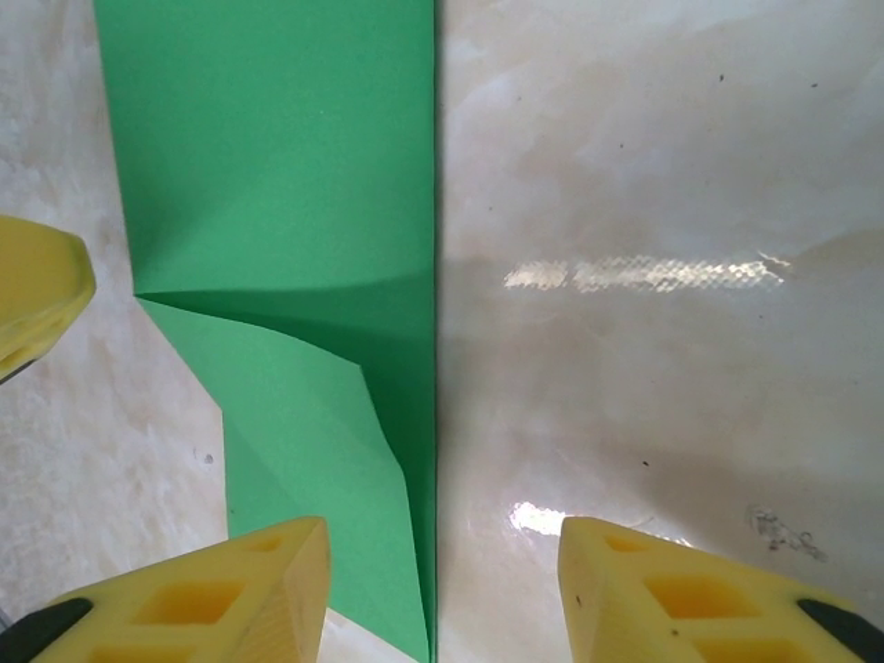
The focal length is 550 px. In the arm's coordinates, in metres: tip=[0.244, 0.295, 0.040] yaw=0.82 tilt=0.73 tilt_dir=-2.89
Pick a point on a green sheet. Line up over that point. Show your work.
Green sheet: pixel (271, 120)
Going straight down, the gripper lands at: (532, 488)
Gap right in the image ≈ -0.072 m
Gap up in the image ≈ 0.089 m
Image right, in the arm's axes = (cos(yaw), sin(yaw)) = (cos(0.82), sin(0.82)) = (0.682, 0.731)
Image up, in the arm's axes = (-sin(yaw), cos(yaw)) = (-0.731, 0.682)
Move = gap right × image right + gap up × image up = -0.072 × (0.682, 0.731) + 0.089 × (-0.731, 0.682) = (-0.114, 0.008) m
Goal = tip + move = (0.244, 0.295) + (-0.114, 0.008) = (0.130, 0.303) m
Length of the move = √((-0.114)² + 0.008²) = 0.114 m
Lined up to begin with (within 0.02 m)? 0.114 ≥ 0.02, so no
